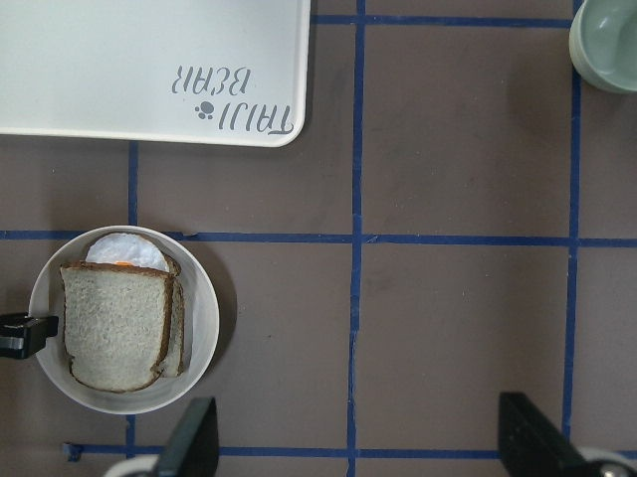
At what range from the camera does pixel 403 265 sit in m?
0.51

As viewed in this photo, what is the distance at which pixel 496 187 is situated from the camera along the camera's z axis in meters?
0.51

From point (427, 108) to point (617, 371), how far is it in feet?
1.18

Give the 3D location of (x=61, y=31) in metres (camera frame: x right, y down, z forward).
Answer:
(-0.280, -0.224, 0.496)

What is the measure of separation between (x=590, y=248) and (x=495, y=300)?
0.12 meters

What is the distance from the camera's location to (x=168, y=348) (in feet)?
1.62

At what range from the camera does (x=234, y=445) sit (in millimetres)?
515

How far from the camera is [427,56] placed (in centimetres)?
50.1

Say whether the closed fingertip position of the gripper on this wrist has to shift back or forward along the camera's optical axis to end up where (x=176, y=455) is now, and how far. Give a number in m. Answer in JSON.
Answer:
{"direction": "back", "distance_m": 0.048}

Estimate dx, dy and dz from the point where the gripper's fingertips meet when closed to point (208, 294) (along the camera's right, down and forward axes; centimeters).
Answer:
(-13.1, 0.2, 33.1)

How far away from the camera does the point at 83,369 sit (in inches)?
19.25

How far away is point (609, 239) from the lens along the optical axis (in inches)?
20.00

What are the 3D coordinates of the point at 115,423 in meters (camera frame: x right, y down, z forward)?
(-0.229, 0.208, 0.517)

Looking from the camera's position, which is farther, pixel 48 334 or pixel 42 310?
pixel 42 310

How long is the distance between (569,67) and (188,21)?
416 millimetres

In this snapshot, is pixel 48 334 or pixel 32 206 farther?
pixel 32 206

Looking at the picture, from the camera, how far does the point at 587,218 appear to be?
0.51 meters

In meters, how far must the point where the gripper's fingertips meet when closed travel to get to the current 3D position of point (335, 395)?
0.37

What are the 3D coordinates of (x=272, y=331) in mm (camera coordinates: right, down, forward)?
(-53, 103, 511)

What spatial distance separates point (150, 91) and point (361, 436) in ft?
1.45

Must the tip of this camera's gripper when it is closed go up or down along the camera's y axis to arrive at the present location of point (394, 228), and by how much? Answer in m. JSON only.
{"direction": "up", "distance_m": 0.069}

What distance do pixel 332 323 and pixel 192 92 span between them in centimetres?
29.4

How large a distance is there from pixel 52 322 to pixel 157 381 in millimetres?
126

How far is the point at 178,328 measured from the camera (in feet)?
1.62
